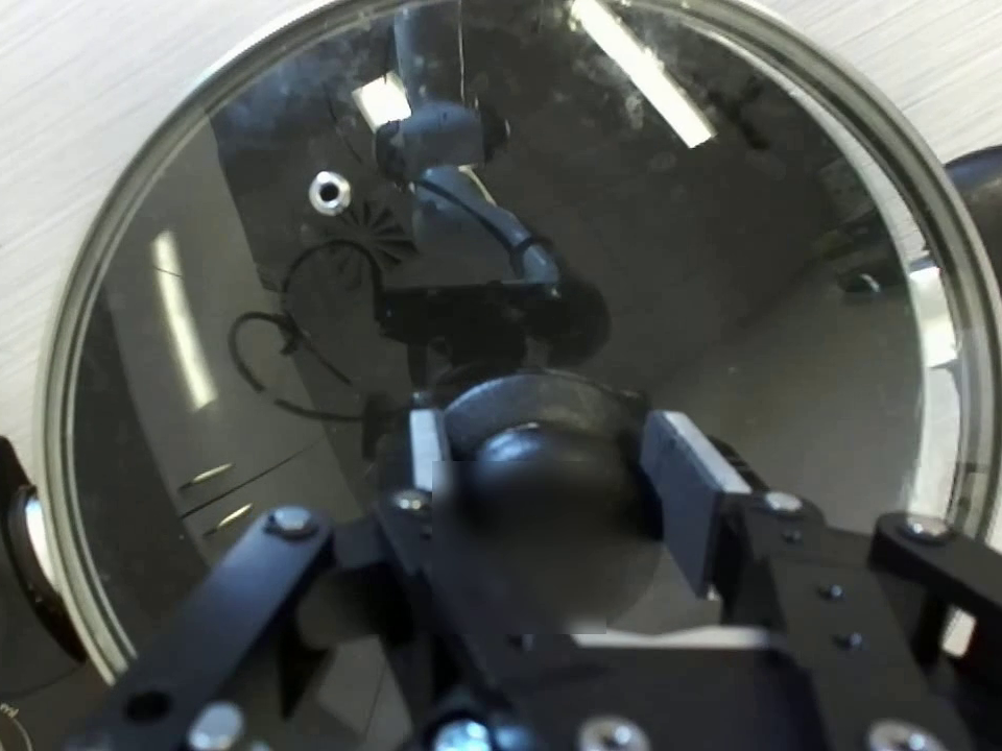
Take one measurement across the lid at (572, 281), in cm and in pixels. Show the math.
Real size ≈ 23.5 cm
Endpoints: (50, 365), (967, 219)
Apparent size = √((967 − 50)² + (365 − 219)²) = 929 px
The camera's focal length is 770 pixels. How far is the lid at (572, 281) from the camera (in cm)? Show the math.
Distance from the camera = focal length × real size ÷ apparent size = 770 × 23.5 ÷ 929 = 19.5 cm
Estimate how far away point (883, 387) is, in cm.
19.3
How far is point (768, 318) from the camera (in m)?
0.192
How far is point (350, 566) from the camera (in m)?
0.117
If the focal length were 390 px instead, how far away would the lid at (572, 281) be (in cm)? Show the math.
Distance from the camera = focal length × real size ÷ apparent size = 390 × 23.5 ÷ 929 = 9.9 cm
